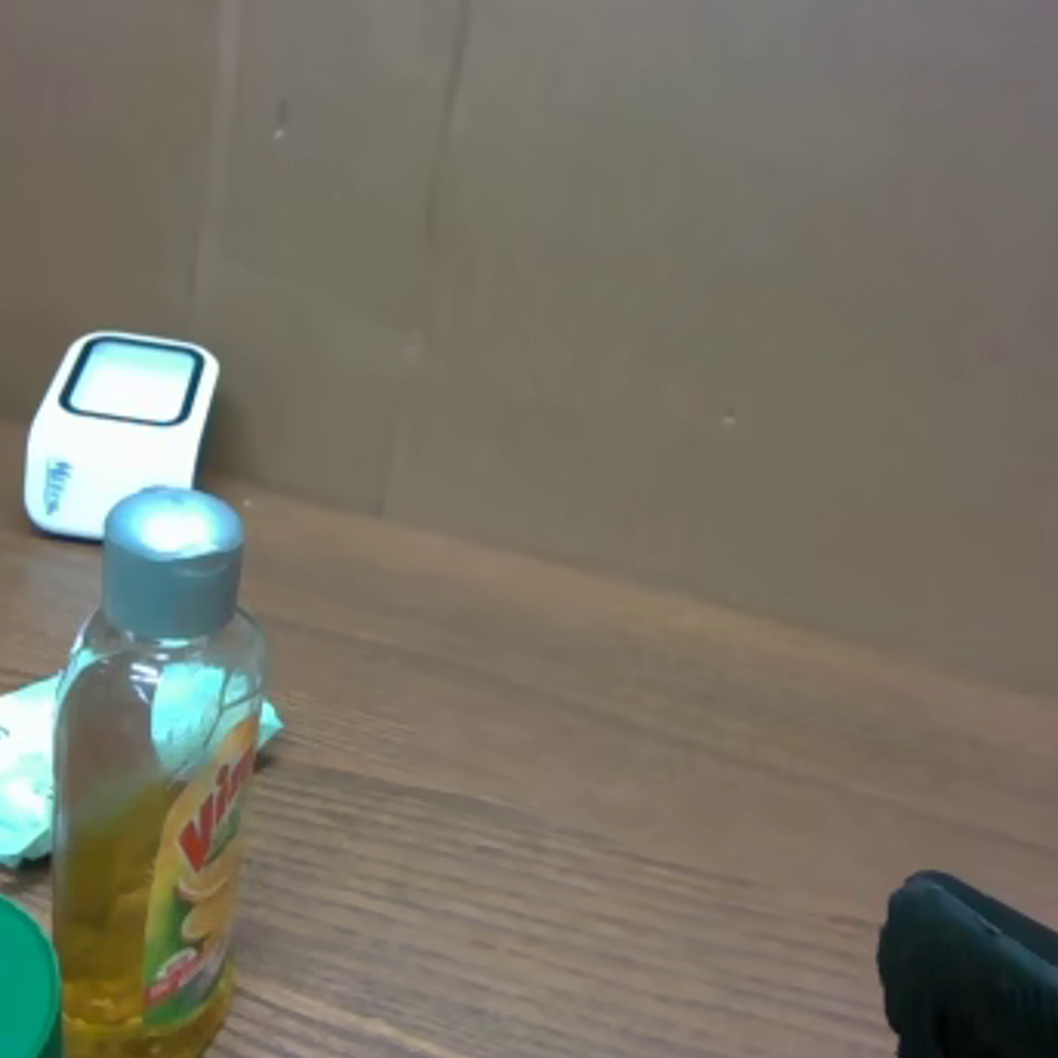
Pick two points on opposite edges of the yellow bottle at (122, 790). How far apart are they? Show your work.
Physical size ≈ 4.5 cm
Edges: (52, 781), (242, 806)
Apparent size = sqrt((242 - 52)^2 + (806 - 781)^2) = 192 px
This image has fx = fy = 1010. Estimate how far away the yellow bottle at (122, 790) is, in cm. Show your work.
Distance from the camera = focal length * physical size / apparent size = 1010 * 4.5 / 192 = 23.7 cm
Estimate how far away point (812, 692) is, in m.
0.538
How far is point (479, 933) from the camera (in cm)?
34.3
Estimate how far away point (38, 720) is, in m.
0.370
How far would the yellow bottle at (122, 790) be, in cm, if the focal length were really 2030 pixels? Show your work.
Distance from the camera = focal length * physical size / apparent size = 2030 * 4.5 / 192 = 47.6 cm
